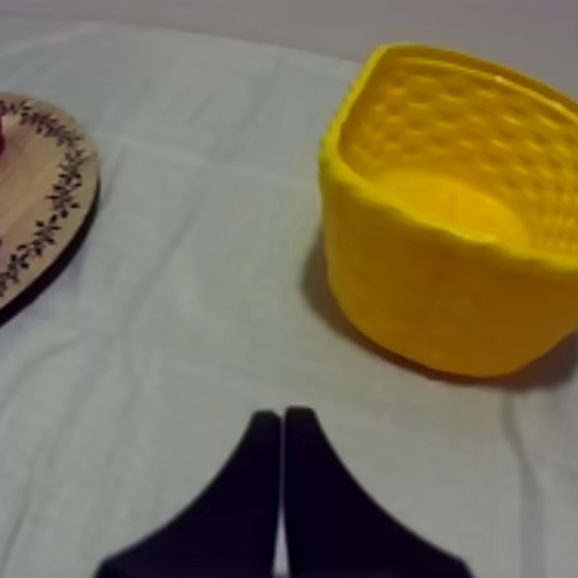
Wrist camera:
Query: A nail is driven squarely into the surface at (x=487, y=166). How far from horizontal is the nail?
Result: Around 11°
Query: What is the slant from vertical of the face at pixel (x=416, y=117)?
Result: Around 7°
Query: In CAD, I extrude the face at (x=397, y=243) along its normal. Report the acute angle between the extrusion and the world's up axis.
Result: Around 81°
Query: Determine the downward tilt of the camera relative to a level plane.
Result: Around 46°
